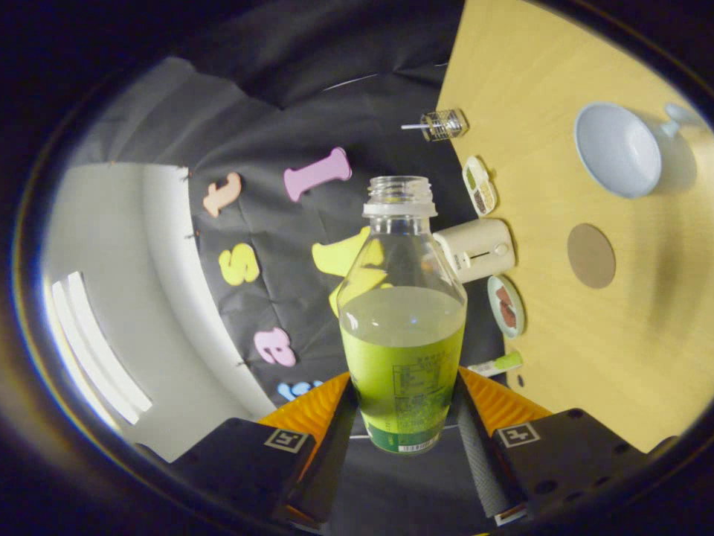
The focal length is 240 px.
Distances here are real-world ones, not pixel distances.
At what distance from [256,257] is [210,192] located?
1.602 feet

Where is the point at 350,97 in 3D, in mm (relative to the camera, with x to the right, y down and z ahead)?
(-77, -801, 738)

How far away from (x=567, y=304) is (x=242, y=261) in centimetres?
113.4

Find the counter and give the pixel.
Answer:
[635,356]

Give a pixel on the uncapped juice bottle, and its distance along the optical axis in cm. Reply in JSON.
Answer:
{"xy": [401, 327], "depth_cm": 9.1}

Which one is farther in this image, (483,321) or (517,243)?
(483,321)

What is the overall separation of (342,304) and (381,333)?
0.079 feet

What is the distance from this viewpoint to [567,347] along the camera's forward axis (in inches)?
13.00

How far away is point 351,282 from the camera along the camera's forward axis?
0.106 metres

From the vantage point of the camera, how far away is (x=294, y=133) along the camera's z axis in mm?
827

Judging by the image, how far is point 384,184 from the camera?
0.099 metres

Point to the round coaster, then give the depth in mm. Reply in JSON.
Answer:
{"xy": [590, 254], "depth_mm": 217}

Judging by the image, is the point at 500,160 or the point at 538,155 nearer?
the point at 538,155

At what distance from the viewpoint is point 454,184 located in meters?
0.720

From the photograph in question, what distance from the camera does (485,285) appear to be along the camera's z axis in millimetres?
736

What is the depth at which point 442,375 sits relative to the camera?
98mm

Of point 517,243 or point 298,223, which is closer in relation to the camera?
point 517,243

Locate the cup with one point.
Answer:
(616, 149)

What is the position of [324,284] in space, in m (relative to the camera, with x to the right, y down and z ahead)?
(-0.127, 0.070, 0.929)

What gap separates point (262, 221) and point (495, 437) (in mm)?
1024

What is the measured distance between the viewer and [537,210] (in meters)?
0.348
